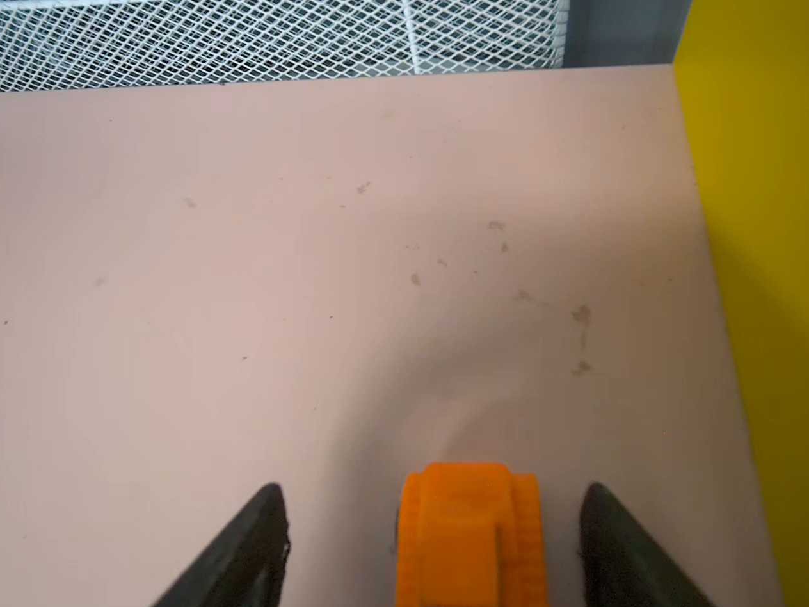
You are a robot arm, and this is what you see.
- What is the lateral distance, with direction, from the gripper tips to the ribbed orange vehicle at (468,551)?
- 0.006 m right
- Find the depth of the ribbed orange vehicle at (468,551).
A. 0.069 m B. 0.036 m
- A. 0.069 m
